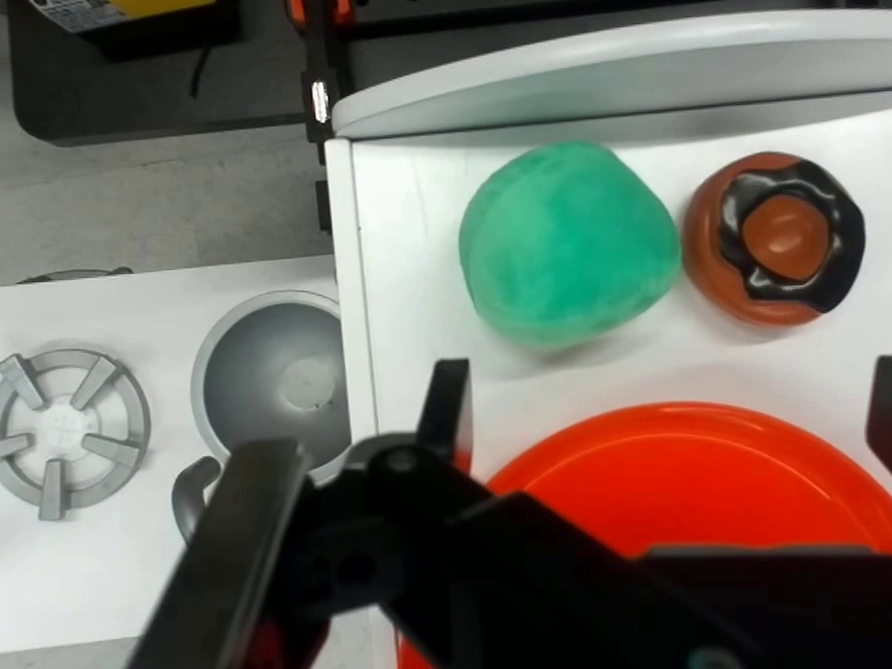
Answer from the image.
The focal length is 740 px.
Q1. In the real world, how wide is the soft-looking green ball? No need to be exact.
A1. About 0.06m.

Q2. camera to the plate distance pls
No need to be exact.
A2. About 0.26m.

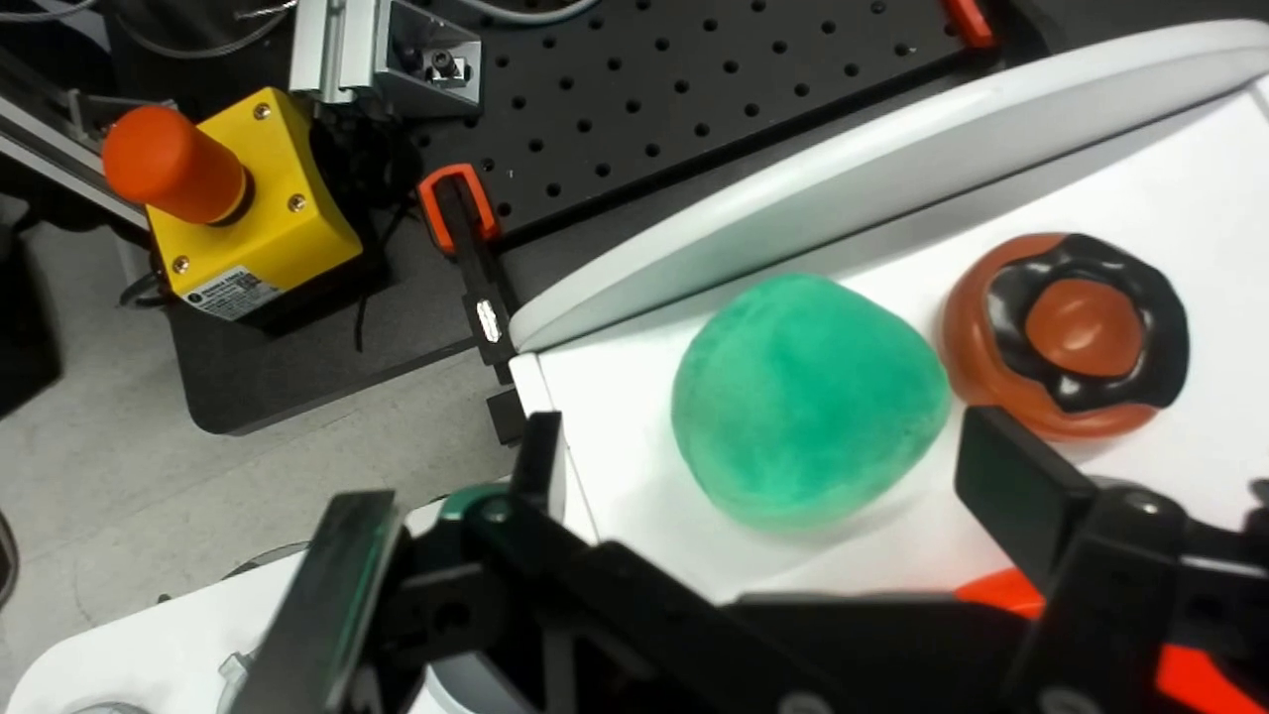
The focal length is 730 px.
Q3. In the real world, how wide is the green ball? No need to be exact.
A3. About 0.06m.

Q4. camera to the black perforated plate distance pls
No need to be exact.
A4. About 0.35m.

